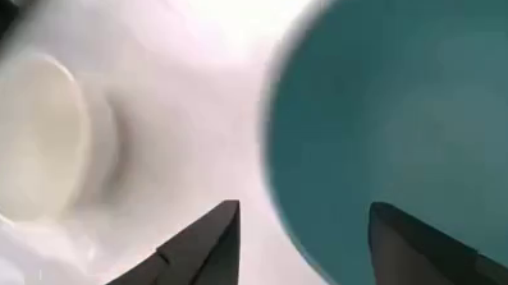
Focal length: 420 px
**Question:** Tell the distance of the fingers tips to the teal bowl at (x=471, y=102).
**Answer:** 14.5 cm away.

